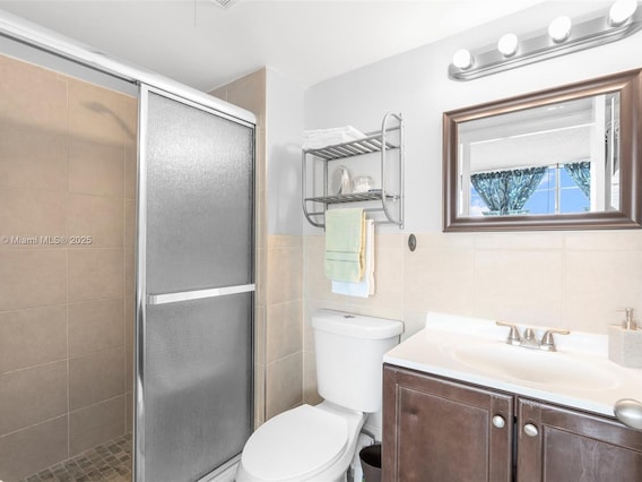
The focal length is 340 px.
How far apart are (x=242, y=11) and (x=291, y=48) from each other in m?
0.32

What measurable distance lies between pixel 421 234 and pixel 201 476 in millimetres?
1536

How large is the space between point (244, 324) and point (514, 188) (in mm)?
1415

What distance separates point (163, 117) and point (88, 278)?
45.7 inches

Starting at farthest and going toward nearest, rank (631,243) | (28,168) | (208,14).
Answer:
(28,168) > (208,14) > (631,243)

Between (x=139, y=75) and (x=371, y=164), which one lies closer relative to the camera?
(x=139, y=75)

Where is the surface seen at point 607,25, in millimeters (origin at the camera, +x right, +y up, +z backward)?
(992, 748, -1225)

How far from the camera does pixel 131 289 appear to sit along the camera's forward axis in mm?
2187

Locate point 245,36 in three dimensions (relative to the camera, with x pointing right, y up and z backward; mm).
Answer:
(-352, 949, -1575)

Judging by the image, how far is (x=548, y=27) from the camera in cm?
132

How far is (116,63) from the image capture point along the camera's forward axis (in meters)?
1.21

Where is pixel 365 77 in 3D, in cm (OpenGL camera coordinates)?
(23, 87, -183)

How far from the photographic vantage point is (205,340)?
5.18 ft

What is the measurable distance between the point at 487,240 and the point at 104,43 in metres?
1.97

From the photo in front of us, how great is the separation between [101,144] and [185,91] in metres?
0.94

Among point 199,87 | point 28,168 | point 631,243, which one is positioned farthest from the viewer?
point 199,87

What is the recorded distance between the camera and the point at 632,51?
121 centimetres

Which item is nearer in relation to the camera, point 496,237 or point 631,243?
point 631,243

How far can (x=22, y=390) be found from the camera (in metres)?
1.69

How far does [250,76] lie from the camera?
1.91 meters

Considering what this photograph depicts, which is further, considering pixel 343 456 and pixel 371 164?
pixel 371 164

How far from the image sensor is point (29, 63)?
173 cm

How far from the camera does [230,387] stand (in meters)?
1.73
